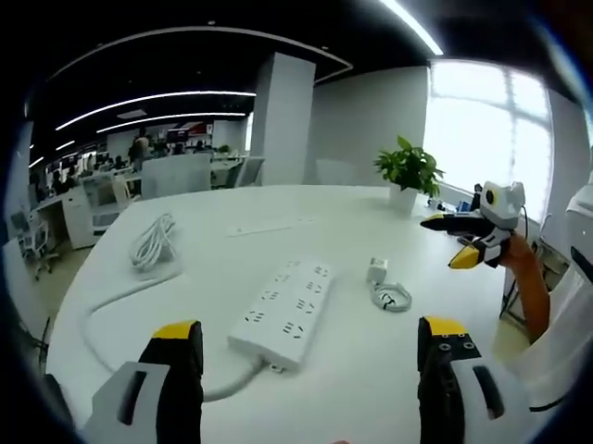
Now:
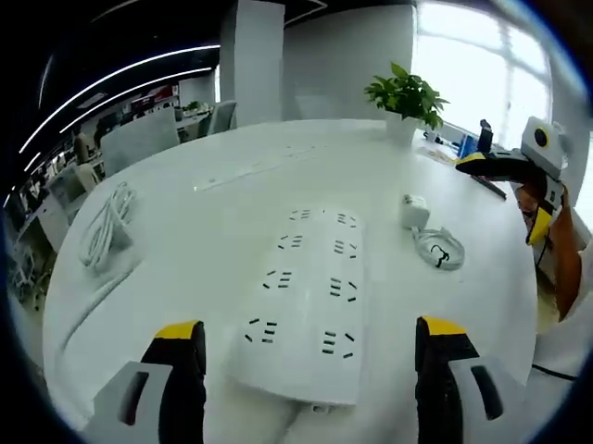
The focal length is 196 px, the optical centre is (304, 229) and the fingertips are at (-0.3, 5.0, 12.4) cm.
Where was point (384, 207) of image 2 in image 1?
[358, 267]
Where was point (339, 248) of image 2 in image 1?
[310, 286]
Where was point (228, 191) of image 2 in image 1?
[250, 241]
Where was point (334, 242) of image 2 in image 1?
[308, 282]
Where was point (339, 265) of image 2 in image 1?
[307, 294]
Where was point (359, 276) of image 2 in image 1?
[318, 302]
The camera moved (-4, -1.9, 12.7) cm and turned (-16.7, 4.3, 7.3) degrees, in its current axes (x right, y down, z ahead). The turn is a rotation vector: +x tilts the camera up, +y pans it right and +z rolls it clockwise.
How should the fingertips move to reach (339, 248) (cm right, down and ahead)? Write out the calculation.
In image 1: (310, 286)
Lens distortion: small
Without the rotation = (310, 286) rotated by (16.7, -4.3, -7.3) degrees = (299, 227)
Parallax in x = 299 - 339 = -40 px
Pixels from centre = 299 - 304 = -5 px
Depth = (focal length · move right - pixels from centre · move ahead) / parallax = (196 · (-4) - (-5) · 12.7) / (-40) = (-784 - (-63.5)) / (-40) = -720.5 / (-40) = 18.0 cm
Right of the camera = (x - centre x) · depth / focal length = (339 - 304) · 18.0 / 196 = 3.2 cm
Down from the camera = (y - centre y) · depth / focal length = (248 - 229) · 18.0 / 196 = 1.7 cm
From the fingertips = (right, down, depth) - fingertips = (3.2, 1.7, 18.0) - (-0.3, 5.0, 12.4) = (3.5, -3.3, 5.6) cm
Between the fingers? no
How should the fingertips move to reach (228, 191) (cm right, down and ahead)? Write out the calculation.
In image 1: (250, 241)
Lens distortion: small
Without the rotation = (250, 241) rotated by (16.7, -4.3, -7.3) degrees = (231, 191)
Parallax in x = 231 - 228 = 3 px, too small to triangulate
Depth by eye ≈ 32.0 cm
Right of the camera ≈ -13.3 cm
Down from the camera ≈ -6.6 cm
From the fingertips = (right, down, depth) - fingertips = (-13.3, -6.6, 32.0) - (-0.3, 5.0, 12.4) = (-13.0, -11.6, 19.6) cm
Between the fingers? no
